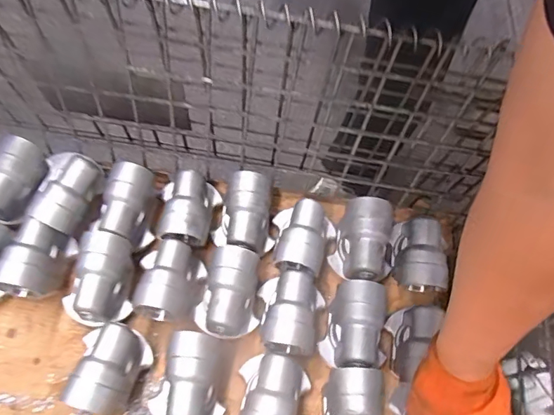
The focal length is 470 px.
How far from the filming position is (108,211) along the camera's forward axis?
709 mm

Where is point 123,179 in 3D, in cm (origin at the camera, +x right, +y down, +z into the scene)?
(-24.2, -4.3, 73.2)

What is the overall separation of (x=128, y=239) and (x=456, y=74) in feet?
1.741

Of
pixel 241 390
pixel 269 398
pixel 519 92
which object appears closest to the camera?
pixel 519 92

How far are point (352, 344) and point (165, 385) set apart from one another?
266 millimetres

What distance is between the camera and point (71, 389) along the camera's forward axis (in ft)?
1.894

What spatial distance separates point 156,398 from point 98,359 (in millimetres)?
96

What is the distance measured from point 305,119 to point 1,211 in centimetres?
49.5

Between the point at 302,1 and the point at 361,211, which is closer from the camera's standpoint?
the point at 361,211

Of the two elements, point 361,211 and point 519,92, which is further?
point 361,211

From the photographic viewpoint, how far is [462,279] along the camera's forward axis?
40.3 cm

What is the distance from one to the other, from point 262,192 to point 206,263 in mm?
144

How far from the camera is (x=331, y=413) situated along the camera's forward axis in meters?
0.629

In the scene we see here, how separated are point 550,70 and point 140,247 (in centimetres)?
60.3

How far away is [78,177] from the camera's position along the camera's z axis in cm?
71.5

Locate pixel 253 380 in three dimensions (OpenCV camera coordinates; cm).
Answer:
(-3.3, 24.6, 65.6)

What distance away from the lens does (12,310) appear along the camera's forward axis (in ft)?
2.259

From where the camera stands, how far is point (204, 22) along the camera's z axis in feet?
1.813

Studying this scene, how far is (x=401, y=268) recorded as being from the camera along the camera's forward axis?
2.425 feet

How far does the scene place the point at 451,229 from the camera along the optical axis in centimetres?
83.1

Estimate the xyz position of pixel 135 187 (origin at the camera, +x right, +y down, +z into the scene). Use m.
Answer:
(-0.226, -0.031, 0.741)

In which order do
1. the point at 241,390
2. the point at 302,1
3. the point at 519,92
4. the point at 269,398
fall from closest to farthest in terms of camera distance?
1. the point at 519,92
2. the point at 269,398
3. the point at 241,390
4. the point at 302,1

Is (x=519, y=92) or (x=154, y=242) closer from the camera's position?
(x=519, y=92)
